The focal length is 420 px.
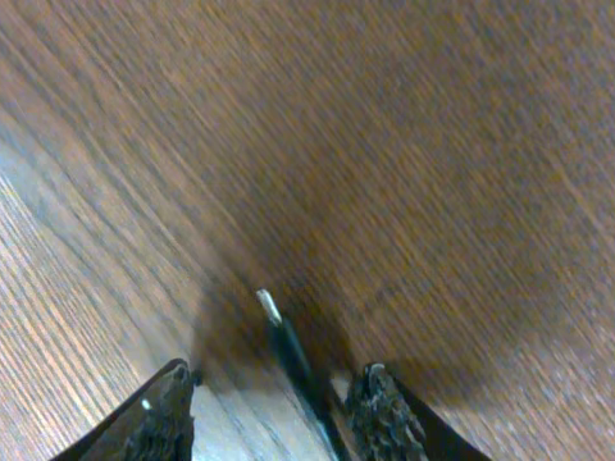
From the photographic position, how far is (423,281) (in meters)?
0.097

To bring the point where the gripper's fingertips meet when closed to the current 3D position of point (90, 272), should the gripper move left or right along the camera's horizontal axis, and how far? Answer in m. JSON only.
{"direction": "left", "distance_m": 0.047}

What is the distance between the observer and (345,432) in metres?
0.100

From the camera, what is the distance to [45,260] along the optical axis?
0.099 metres

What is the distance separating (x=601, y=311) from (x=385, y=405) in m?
0.057

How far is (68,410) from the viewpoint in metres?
0.101

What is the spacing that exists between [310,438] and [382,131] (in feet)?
0.244

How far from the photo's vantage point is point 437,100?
0.311ft

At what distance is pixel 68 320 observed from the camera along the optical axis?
10.0cm

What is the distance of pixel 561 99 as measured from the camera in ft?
0.309

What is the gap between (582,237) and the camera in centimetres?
9.6

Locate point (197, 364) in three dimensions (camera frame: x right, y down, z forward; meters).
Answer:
(-0.027, 0.033, 0.100)

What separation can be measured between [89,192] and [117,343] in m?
0.038

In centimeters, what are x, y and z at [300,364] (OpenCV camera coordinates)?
(-0.2, 3.2, 9.9)

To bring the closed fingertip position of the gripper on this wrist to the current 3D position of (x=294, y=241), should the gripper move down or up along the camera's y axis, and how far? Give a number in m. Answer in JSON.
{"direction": "up", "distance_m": 0.032}

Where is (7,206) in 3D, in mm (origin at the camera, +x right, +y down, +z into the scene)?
(-75, -6, 99)

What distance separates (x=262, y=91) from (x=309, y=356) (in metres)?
0.063

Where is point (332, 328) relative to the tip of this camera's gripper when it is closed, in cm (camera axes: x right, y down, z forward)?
(1.2, -1.2, 0.4)

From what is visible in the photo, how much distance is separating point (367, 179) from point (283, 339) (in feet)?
0.139

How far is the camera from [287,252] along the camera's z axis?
0.320 feet

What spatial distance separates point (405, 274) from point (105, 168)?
7.5 cm

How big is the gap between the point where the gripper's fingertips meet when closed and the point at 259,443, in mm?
19
